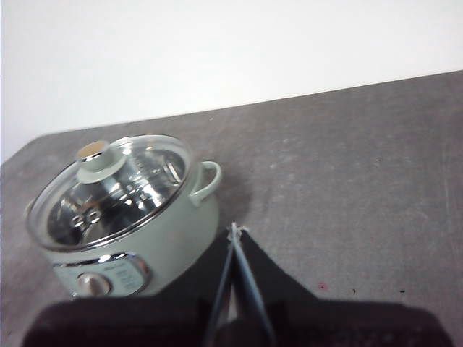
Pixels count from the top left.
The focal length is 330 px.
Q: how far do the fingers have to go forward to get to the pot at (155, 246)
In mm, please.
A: 218 millimetres
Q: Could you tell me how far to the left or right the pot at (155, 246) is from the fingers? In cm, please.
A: Left: 10 centimetres
